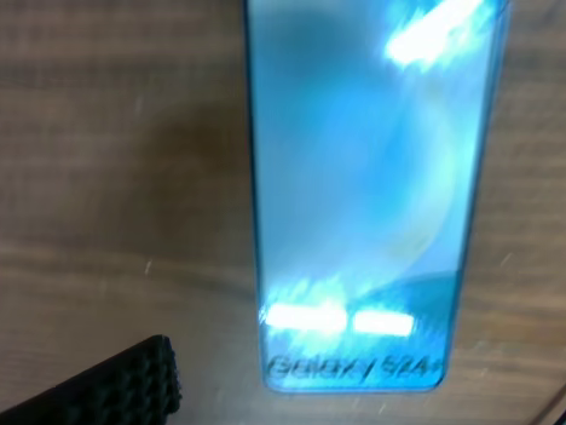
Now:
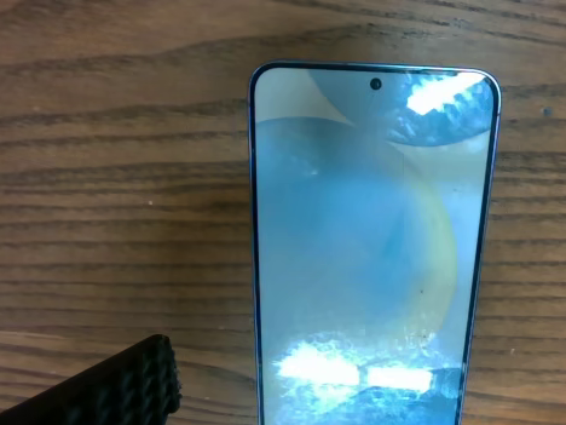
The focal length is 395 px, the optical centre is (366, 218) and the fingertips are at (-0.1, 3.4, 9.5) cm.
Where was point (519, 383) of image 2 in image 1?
[511, 290]
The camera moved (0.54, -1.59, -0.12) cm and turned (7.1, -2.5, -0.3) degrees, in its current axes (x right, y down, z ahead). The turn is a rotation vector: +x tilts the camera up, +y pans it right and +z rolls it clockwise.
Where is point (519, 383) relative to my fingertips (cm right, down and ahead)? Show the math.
In image 1: (511, 290)
Lens distortion: small
Corrected for the turn = (511, 290) rotated by (-7.1, 2.5, 0.3) degrees = (535, 345)
Parallax in y = 345 - 383 = -38 px
Pixels from centre = 345 - 218 = 127 px
Depth = (focal length · move down - pixels from centre · move ahead) / parallax = (395 · (-1.59) - 127 · (-0.12)) / (-38) = (-628.05 - (-15.24)) / (-38) = -612.81 / (-38) = 16.1 cm
Right of the camera = (x - centre x) · depth / focal length = (519 - 366) · 16.1 / 395 = 6.2 cm
Down from the camera = (y - centre y) · depth / focal length = (383 - 218) · 16.1 / 395 = 6.7 cm
Offset = (right, down, depth) - fingertips = (6.2, 6.7, 16.1) - (-0.1, 3.4, 9.5) = (6.3, 3.3, 6.6) cm
Is that point where the fingertips would close? no
